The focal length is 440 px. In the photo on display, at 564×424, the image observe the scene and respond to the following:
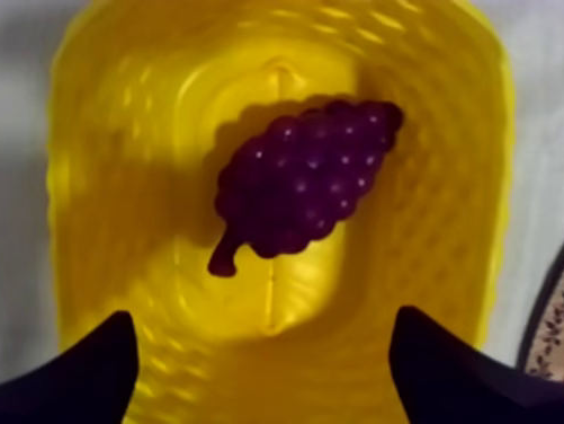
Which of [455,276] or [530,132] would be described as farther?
[530,132]

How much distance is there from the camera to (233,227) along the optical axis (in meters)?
0.244

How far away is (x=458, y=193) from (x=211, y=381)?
6.77 inches

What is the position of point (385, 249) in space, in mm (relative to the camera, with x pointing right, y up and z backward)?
(63, -23, -258)

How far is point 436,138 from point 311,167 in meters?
0.067

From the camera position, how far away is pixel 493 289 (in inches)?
6.71

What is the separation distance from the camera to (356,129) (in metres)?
0.230

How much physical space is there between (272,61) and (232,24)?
0.132 ft

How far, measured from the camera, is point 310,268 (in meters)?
0.277

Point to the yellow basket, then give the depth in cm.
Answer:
[125, 169], 20.1 cm

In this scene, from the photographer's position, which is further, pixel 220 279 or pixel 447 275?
pixel 220 279

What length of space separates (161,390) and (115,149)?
0.129 metres

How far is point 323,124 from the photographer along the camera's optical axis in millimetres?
230

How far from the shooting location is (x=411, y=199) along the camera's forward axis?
9.30 inches

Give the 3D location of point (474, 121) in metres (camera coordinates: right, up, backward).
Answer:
(0.086, 0.040, -0.177)

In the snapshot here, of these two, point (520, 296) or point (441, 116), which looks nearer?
point (441, 116)

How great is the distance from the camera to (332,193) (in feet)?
0.766

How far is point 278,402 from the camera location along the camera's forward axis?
0.780 ft
